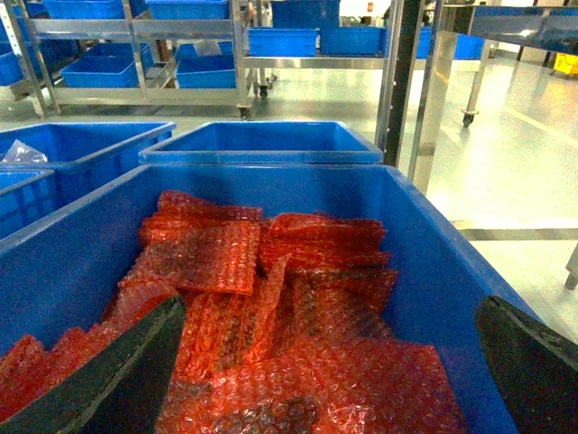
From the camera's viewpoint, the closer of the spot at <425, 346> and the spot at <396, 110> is the spot at <425, 346>.
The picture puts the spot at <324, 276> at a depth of 40.8 cm.
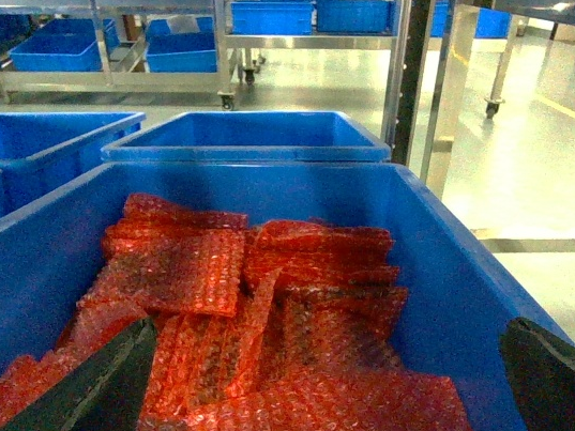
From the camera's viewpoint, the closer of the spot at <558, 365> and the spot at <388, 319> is the spot at <558, 365>.
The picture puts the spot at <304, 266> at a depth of 40.8 cm.
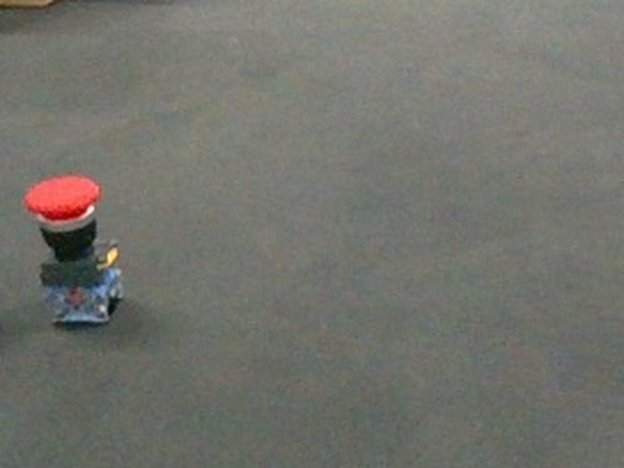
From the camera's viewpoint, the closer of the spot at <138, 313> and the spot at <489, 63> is the spot at <138, 313>.
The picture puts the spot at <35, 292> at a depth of 58.0 cm.
